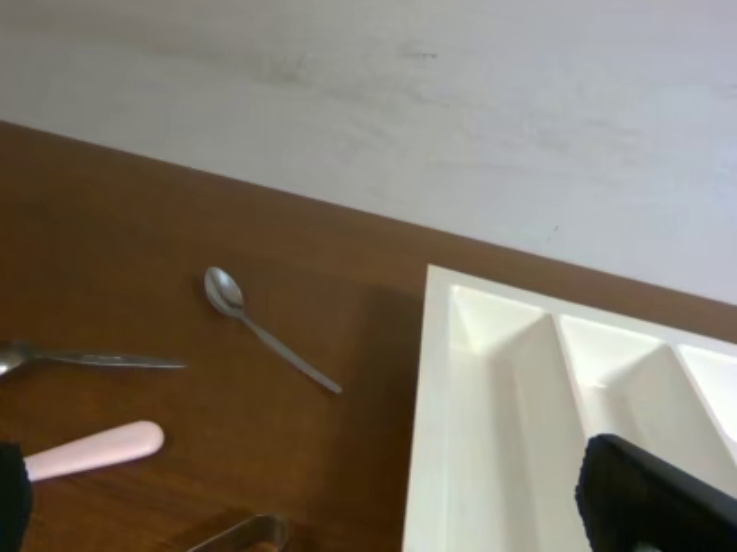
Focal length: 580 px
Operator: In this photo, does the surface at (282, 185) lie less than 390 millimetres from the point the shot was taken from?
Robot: no
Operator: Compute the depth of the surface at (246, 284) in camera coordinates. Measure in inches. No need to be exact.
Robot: 18 inches
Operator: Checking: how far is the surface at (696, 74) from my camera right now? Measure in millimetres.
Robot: 518 millimetres
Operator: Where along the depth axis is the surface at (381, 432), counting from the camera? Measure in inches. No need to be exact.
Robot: 14 inches
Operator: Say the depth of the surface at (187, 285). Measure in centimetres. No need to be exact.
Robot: 44 centimetres
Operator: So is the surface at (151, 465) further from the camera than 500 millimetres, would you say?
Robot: no
